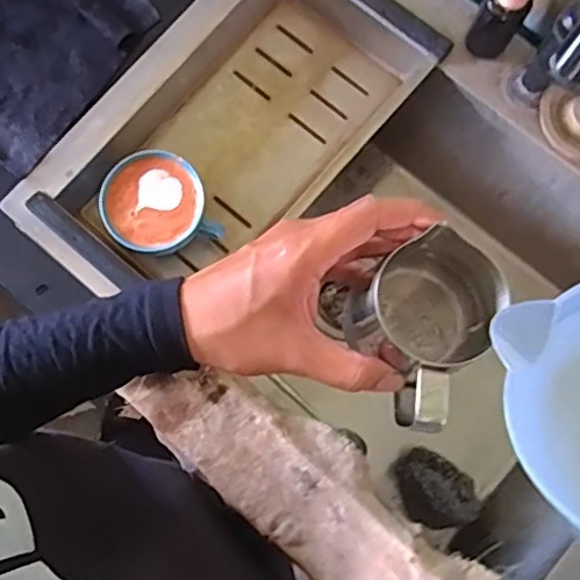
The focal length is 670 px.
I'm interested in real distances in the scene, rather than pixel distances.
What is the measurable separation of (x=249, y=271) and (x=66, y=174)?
32.7 centimetres

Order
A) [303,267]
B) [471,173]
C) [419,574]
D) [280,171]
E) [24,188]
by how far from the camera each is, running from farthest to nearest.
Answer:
[471,173] → [280,171] → [24,188] → [419,574] → [303,267]

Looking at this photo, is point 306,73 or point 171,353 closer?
point 171,353

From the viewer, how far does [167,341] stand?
369 mm

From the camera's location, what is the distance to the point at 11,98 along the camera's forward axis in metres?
0.627

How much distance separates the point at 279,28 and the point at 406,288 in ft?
1.359

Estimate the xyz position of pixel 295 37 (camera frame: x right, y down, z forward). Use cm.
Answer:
(0.4, -26.7, 72.0)

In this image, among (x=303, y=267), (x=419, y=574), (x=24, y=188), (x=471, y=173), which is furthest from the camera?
(x=471, y=173)

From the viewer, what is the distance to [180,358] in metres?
0.379

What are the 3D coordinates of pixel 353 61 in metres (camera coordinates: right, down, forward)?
(0.063, -0.236, 0.706)

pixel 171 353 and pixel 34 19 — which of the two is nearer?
pixel 171 353

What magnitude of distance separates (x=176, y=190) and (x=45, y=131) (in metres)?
0.142

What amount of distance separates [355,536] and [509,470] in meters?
0.270

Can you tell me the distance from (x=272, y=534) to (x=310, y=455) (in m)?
0.075

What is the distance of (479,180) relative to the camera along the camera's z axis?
759 millimetres

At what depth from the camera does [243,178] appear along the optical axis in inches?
26.76

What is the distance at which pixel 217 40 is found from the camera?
0.670 metres

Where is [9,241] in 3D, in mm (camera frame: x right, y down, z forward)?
(-268, -46, 614)

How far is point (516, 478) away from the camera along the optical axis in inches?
30.12

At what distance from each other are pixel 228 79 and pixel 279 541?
0.454 metres

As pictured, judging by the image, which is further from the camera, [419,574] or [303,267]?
[419,574]

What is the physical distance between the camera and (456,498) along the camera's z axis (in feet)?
2.339

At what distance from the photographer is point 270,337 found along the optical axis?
364 millimetres
